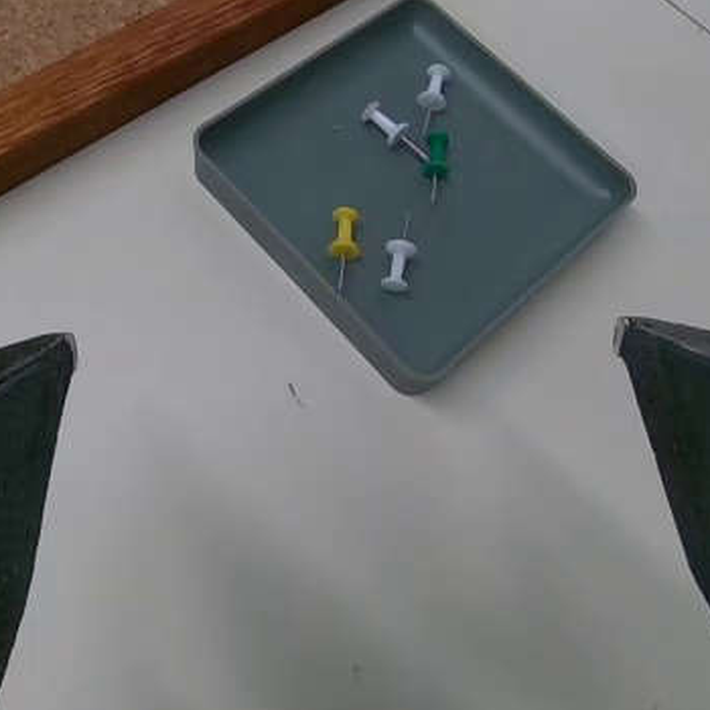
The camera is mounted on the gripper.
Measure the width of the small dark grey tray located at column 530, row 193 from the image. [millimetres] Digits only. 89
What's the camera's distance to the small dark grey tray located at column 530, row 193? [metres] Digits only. 0.224
